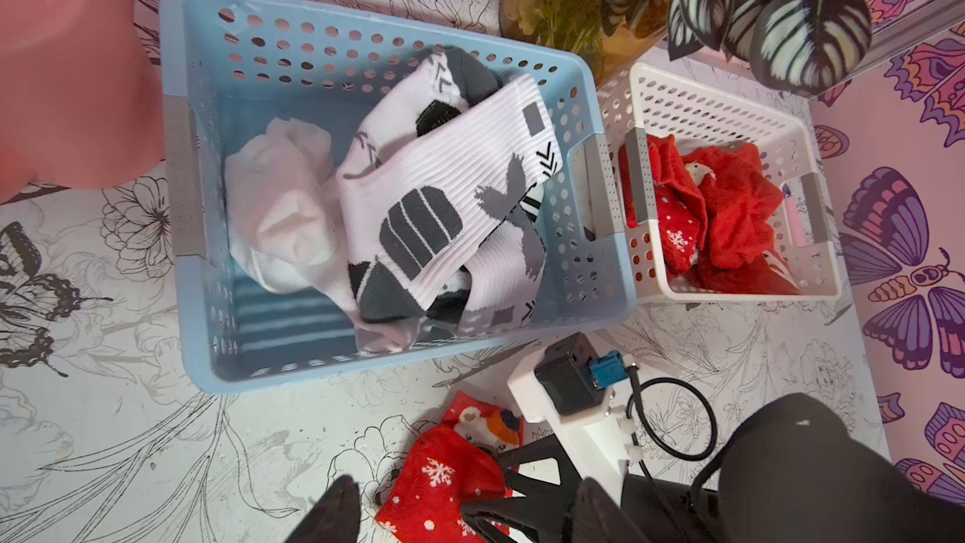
[request] I'd like to know the vertical offset, gripper frame, from my fingers' line to the pink watering can. Report lengths in mm. Leave out the unit. Positive means up.
[reply] +85
[request] I'd like to know the vertical offset, gripper frame, from my fingers' line to the white sock located at <422, 210>. Report lengths in mm. Leave out the unit. Use signs: + is up.
[reply] +18
[request] I'd like to know the vertical offset, gripper frame, from my fingers' line to the blue basket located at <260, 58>. Report lengths in mm. Leave out the unit. Count up as positive.
[reply] +101
[request] how much do we shift the wrist sideways to center the fingers on the pink watering can
Report lengths in mm. Leave out the unit. Count right as positive.
[reply] -183
[request] Left or right: where is the red snowflaked sock located at <743, 198> relative to the jaws?
[reply] right
[request] if the hand moves 320 mm straight ahead, does it still fall short of the white sock located at <422, 210>
[reply] No
[request] Figure out whether the blue basket lies left or right of the hand.
[reply] left
[request] My fingers vs the white sock located at <422, 210>: how far apart, left to right (mm)? Leave out the unit. Use signs: + is right.
[reply] -30
